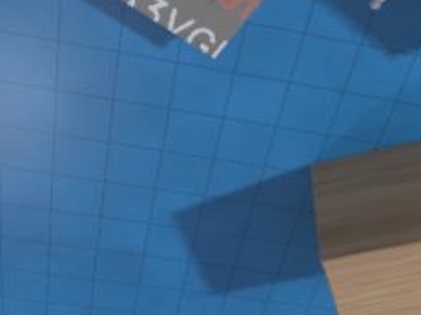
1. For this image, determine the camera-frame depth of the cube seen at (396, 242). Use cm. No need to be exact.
roughly 28 centimeters
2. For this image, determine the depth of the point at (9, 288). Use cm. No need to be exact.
roughly 38 centimeters
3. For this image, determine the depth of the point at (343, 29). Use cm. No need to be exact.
roughly 28 centimeters
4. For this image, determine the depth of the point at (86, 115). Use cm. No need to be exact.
roughly 31 centimeters
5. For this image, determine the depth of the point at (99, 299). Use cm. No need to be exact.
roughly 39 centimeters
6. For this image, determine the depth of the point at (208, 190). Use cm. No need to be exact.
roughly 34 centimeters
